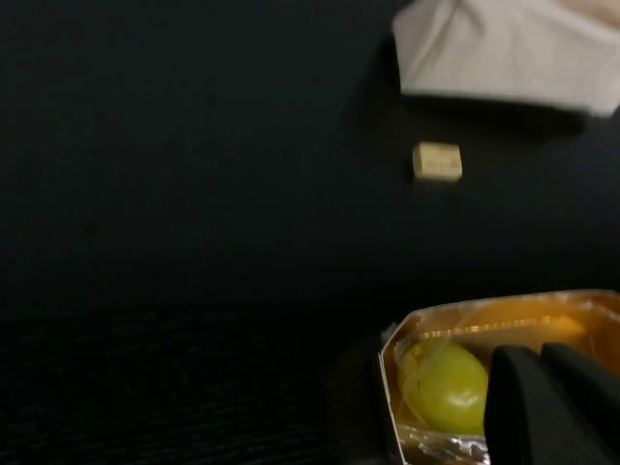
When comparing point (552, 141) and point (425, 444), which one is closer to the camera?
point (425, 444)

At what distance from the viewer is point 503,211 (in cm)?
44.1

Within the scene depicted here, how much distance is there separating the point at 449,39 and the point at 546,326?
0.210 m

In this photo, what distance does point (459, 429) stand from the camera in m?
0.323

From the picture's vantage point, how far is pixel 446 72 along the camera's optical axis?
429 mm

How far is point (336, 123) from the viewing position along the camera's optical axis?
425mm

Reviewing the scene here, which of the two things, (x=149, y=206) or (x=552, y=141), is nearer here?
(x=149, y=206)

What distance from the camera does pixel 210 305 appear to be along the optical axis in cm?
34.0

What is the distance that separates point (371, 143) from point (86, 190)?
0.199 meters

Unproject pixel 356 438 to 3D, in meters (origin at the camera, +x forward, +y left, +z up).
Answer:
(0.332, -0.028, -0.112)

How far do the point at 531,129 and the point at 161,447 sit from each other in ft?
1.233

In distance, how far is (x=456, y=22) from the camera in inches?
16.13

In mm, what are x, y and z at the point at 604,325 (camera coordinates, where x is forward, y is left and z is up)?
(385, -195, -55)

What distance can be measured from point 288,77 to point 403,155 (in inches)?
4.02

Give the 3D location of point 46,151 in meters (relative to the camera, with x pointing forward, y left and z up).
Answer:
(0.346, 0.152, 0.052)

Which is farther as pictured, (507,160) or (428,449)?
(507,160)

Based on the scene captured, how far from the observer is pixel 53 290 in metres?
0.316

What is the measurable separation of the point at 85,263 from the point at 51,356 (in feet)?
0.173

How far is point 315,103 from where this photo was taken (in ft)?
1.396

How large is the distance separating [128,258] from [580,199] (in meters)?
0.353

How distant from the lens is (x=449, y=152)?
443mm
